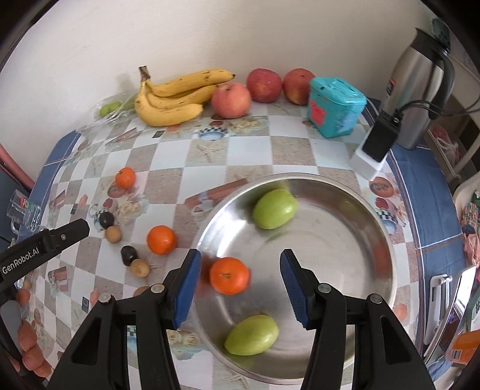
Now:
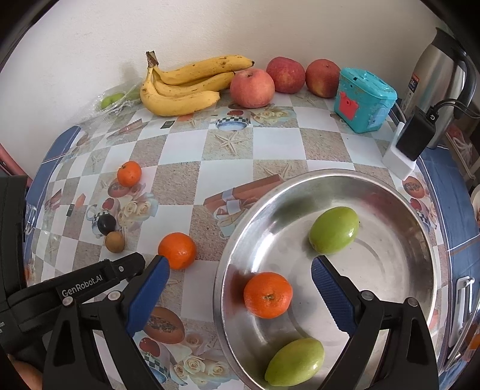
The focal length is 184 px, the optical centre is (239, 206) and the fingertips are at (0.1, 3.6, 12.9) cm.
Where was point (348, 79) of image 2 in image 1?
[316, 89]
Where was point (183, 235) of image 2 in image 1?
[166, 227]
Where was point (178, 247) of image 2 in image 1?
[161, 236]
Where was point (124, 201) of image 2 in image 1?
[121, 200]
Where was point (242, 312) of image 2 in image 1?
[210, 290]
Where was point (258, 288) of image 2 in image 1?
[218, 268]
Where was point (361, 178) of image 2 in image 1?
[316, 180]
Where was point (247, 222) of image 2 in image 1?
[213, 216]
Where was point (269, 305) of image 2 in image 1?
[227, 282]
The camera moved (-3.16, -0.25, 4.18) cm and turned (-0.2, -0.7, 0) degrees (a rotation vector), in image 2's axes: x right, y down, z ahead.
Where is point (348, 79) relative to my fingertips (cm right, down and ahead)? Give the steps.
Match in image 1: (316, 89)
Lens distortion: too large to triangulate
Depth ≈ 17.7 cm
Right of the camera ≈ 15.2 cm
Down from the camera ≈ -17.6 cm
From the fingertips = (right, down, depth) − fingertips = (15.2, -17.6, 17.7) − (0.1, 3.6, 12.9) = (15.1, -21.2, 4.8) cm
Between the fingers? no
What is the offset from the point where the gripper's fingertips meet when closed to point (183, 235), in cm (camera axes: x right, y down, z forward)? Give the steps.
Match in image 1: (166, 227)
Lens distortion: too large to triangulate
Depth ≈ 15.9 cm
Right of the camera ≈ -5.0 cm
Down from the camera ≈ 2.6 cm
From the fingertips = (right, down, depth) − fingertips = (-5.0, 2.6, 15.9) − (0.1, 3.6, 12.9) = (-5.1, -1.0, 3.0) cm
Between the fingers? no
